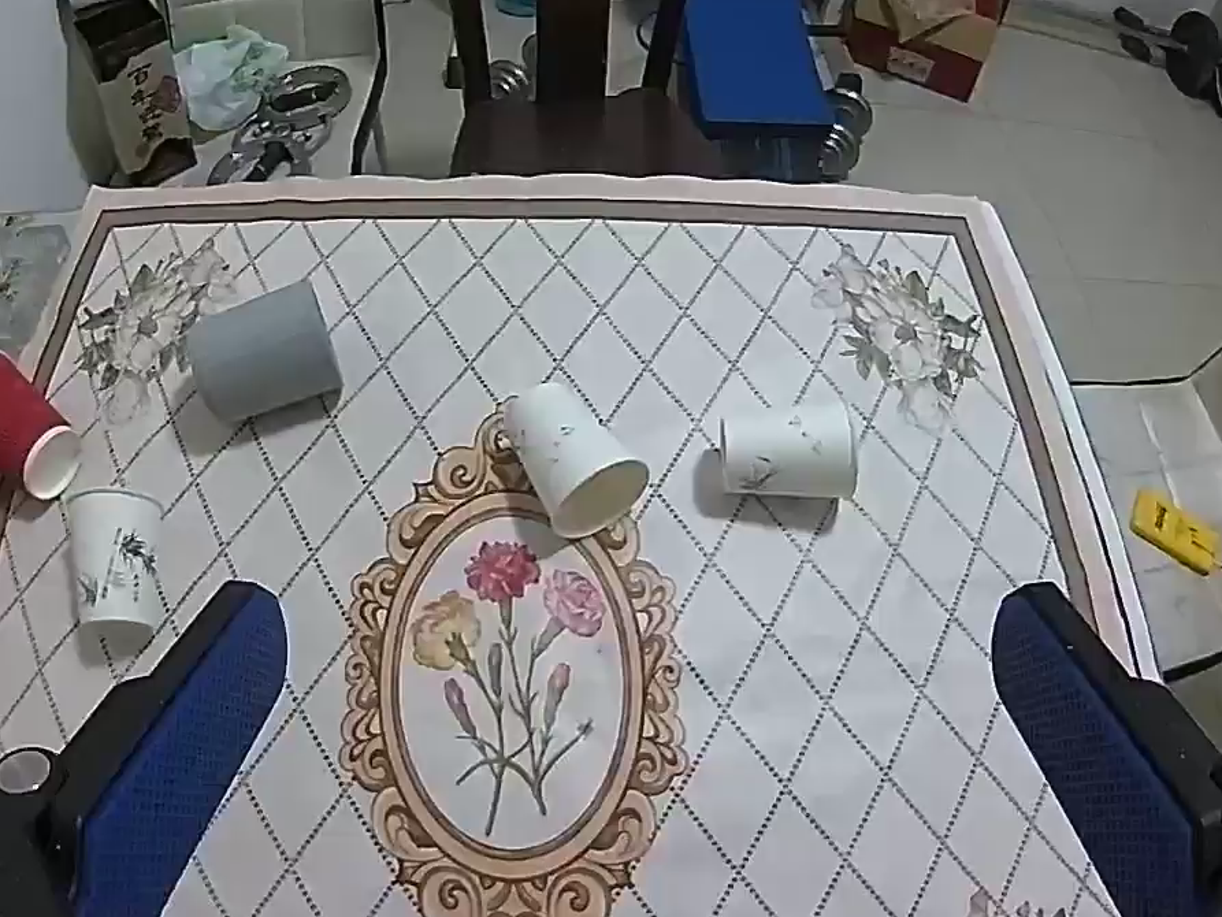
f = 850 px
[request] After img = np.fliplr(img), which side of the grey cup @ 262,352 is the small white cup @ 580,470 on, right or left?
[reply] left
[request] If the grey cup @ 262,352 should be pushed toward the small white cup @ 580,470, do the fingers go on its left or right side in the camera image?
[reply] left
